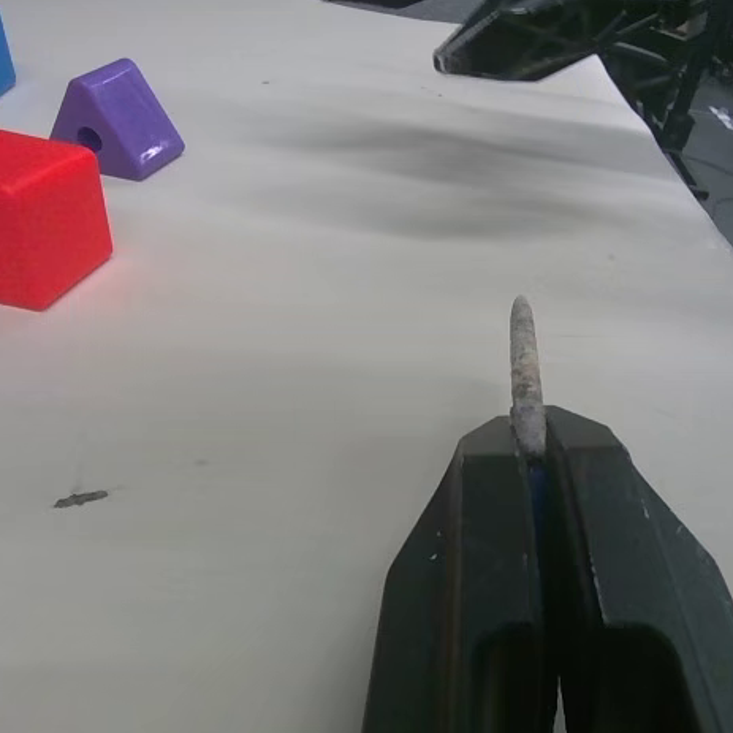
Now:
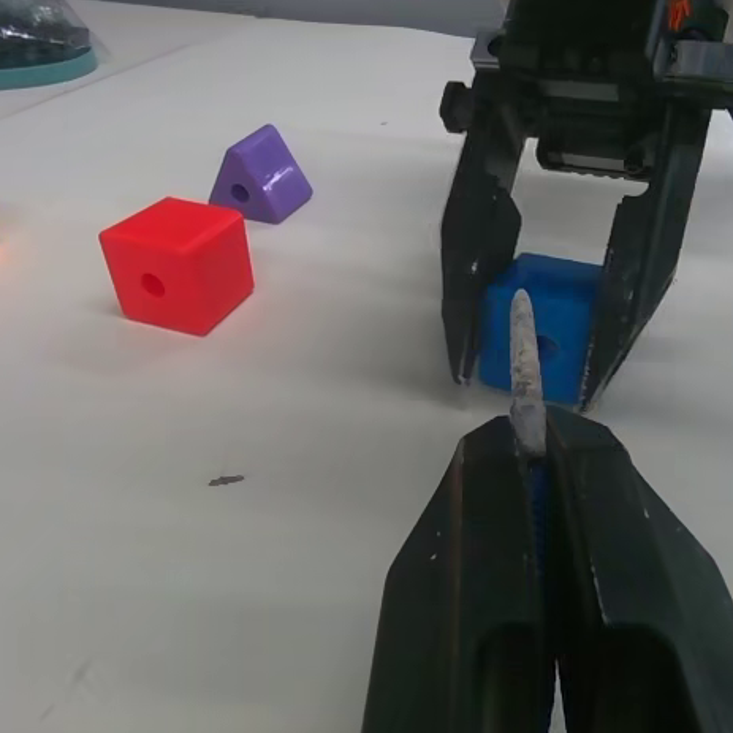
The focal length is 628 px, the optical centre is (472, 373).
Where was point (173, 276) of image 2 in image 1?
out of view
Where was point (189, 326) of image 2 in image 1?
[20, 298]
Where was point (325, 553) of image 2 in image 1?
[232, 590]
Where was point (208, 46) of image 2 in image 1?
out of view
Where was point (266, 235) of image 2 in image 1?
[125, 193]
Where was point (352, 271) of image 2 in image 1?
[240, 237]
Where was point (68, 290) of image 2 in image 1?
out of view
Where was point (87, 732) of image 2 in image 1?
out of view
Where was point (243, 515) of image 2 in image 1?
[109, 546]
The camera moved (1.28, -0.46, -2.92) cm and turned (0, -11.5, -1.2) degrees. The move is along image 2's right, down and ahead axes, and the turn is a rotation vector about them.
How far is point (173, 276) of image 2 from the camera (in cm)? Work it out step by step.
In image 1: out of view, so can't triangulate
Depth by eye ≈ 17.5 cm
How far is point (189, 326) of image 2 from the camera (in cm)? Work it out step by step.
In image 1: (20, 298)
Lens distortion: too large to triangulate
Depth by eye ≈ 18.4 cm
